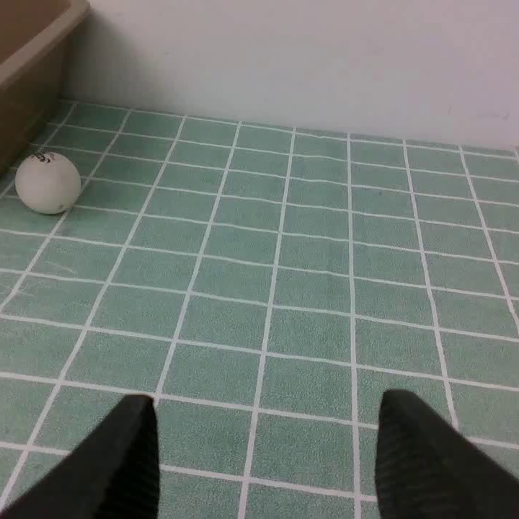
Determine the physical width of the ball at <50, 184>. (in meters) 0.040 meters.
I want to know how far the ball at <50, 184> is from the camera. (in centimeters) 42.0 centimeters.
